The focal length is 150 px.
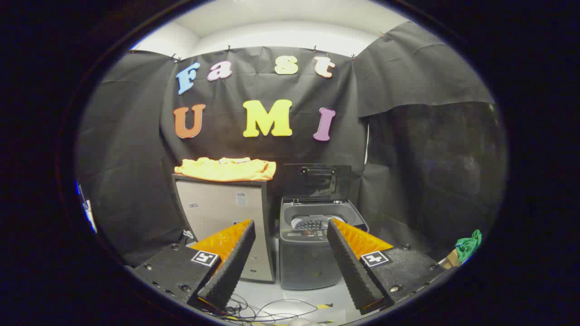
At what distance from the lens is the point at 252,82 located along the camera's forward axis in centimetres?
97.1

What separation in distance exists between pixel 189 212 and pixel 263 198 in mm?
391

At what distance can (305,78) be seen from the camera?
102.0cm

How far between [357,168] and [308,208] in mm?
660

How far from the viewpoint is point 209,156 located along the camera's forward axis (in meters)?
1.051

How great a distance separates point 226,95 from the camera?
0.962m

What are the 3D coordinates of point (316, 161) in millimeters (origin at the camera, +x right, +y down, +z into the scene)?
(180, -30, 1199)

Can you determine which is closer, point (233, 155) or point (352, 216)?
point (352, 216)

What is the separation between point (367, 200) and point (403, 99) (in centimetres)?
91.7

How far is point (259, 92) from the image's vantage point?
3.283 feet

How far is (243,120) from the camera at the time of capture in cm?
103.1

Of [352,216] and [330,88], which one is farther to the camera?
[330,88]

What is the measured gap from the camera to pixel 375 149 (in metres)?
1.018

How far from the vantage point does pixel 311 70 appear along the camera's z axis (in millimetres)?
1015

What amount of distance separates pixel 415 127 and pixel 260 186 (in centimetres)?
90.6

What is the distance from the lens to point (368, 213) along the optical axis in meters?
1.033

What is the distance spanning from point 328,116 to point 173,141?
1381 millimetres

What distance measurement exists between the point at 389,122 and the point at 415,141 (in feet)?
0.895

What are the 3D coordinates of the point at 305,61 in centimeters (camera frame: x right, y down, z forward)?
(9.9, -106.2, 98.7)

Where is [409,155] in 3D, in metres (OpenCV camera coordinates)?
(0.710, -0.067, 0.684)

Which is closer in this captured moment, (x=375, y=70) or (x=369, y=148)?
(x=375, y=70)
